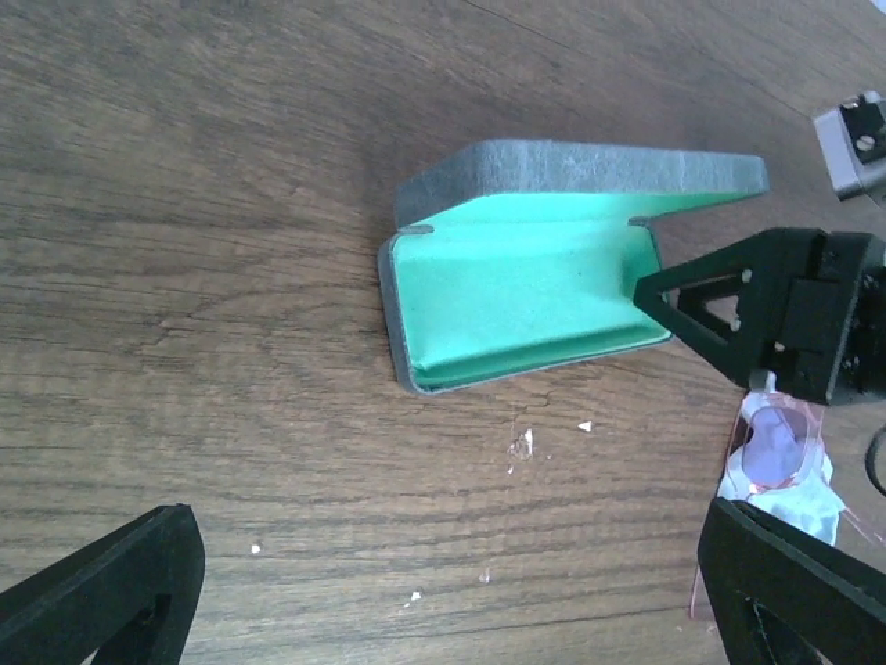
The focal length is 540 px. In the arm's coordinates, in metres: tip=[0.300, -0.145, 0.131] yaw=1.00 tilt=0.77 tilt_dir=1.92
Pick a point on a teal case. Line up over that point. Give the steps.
Teal case: pixel (515, 259)
Spot straight below the gripper: (285, 478)
Error right in the picture ≈ 0.106 m
Error up in the picture ≈ 0.098 m
Picture right, in the arm's axes = (cos(yaw), sin(yaw)) = (cos(1.00), sin(1.00)) = (0.540, 0.841)
Picture up, in the arm's axes = (-sin(yaw), cos(yaw)) = (-0.841, 0.540)
Move = error right * picture right + error up * picture up = 0.106 * (0.540, 0.841) + 0.098 * (-0.841, 0.540) = (-0.025, 0.142) m
Target = tip + move = (0.300, -0.145) + (-0.025, 0.142) = (0.275, -0.003) m
Length of the move = sqrt((-0.025)^2 + 0.142^2) = 0.144 m
Lined up before the move (within 0.02 m)? 0.144 >= 0.02, so no
